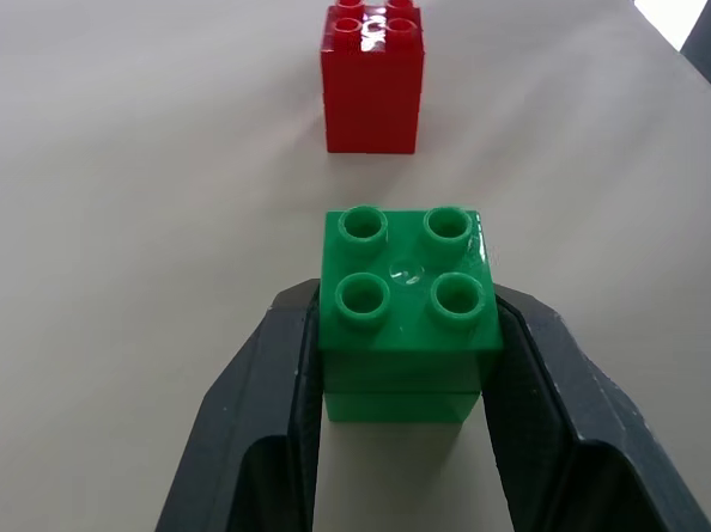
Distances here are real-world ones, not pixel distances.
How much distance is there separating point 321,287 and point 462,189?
0.08 metres

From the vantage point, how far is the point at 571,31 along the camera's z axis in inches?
8.30

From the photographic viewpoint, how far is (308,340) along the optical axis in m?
0.07

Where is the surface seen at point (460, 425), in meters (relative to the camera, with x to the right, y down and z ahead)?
(0.022, 0.034, 0.099)

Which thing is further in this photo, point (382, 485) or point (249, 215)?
point (249, 215)

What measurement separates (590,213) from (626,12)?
0.15m

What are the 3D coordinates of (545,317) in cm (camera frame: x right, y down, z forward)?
(3.0, 0.8, 7.4)

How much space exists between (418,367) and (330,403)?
0.074ft

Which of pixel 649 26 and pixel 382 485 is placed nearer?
pixel 382 485

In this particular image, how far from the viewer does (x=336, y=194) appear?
6.00 inches

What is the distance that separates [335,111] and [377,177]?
0.03m

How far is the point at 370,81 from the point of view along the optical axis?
5.74 inches

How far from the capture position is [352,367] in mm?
79

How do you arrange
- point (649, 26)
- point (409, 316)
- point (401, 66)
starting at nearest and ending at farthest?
point (409, 316)
point (401, 66)
point (649, 26)

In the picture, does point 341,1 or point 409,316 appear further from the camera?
point 341,1

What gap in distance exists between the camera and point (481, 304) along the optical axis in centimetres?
7.3

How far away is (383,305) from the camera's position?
0.07 meters

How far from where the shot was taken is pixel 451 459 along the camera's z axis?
0.09 meters

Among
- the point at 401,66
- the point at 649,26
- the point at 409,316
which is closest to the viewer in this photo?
the point at 409,316

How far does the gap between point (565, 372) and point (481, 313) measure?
1.5cm

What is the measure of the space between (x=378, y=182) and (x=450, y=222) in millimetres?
72

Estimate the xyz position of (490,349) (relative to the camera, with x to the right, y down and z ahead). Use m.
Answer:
(0.021, 0.013, 0.073)

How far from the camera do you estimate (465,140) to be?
0.17 meters
